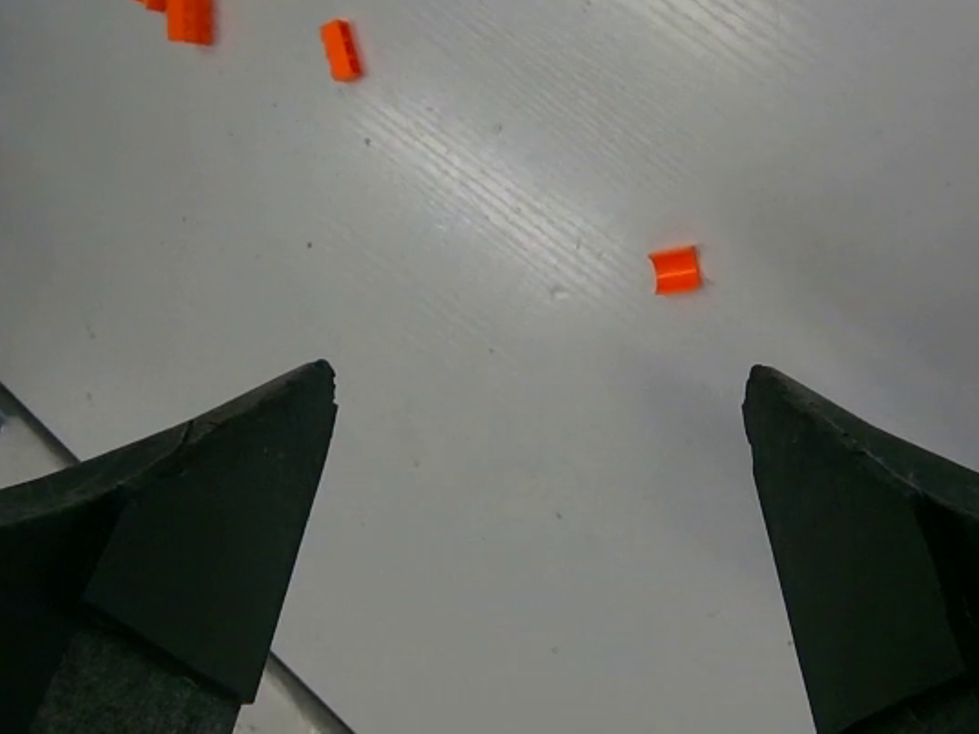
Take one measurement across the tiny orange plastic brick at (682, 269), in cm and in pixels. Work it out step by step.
Physical span ≈ 1.7 cm
Opposite edges: (655, 275), (700, 266)
Span in the image = √((700 − 655)² + (275 − 266)²) = 46 px
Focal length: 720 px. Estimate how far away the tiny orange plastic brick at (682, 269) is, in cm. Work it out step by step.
Depth = focal length × physical span / span in the image = 720 × 1.7 / 46 = 26.6 cm
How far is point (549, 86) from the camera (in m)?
0.28
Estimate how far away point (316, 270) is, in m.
0.34
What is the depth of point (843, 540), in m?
0.10
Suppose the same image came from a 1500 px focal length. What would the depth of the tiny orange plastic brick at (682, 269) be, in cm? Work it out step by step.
Depth = focal length × physical span / span in the image = 1500 × 1.7 / 46 = 55.4 cm
